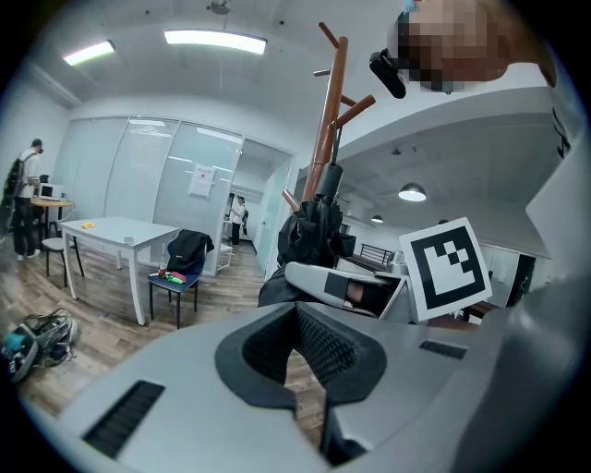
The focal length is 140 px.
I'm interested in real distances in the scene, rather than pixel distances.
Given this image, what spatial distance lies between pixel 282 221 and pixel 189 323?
1.973m

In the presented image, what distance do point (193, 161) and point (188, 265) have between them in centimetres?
168.5

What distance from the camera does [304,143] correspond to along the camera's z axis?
2.418m

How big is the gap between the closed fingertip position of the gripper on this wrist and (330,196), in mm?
156

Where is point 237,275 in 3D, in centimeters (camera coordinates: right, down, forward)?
(-106.4, 77.4, 242.4)

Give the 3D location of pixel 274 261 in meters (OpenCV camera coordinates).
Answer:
(-0.373, 0.509, 2.508)

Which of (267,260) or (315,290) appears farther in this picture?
(267,260)

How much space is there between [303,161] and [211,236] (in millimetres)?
2102

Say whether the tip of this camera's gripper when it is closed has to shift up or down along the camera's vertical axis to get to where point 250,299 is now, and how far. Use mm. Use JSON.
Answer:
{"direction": "down", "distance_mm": 869}

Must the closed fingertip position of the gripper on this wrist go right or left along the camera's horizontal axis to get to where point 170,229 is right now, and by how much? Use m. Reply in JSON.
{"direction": "left", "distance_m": 1.594}

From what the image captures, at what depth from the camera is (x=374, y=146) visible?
128.9 cm

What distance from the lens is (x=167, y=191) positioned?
1685mm

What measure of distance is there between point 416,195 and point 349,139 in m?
1.765

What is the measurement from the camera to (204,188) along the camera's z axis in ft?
6.320

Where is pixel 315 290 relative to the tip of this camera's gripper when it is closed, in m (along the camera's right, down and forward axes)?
(0.013, 0.004, 0.025)

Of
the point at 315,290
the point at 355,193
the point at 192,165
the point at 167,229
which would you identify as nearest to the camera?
the point at 315,290

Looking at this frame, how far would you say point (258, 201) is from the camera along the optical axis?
196.68 inches

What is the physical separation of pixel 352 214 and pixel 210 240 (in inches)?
198.79

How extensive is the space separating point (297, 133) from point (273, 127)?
18.69 inches

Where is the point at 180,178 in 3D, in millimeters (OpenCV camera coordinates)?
(-1799, -873, 1741)

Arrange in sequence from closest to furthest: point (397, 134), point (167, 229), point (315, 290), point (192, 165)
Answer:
1. point (315, 290)
2. point (397, 134)
3. point (167, 229)
4. point (192, 165)

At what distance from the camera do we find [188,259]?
1188 millimetres

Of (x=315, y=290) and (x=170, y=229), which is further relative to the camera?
(x=170, y=229)

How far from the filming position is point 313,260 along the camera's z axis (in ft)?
0.552

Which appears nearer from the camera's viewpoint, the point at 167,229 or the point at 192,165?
the point at 167,229

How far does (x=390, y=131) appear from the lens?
988 mm

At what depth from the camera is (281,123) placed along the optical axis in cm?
220.3
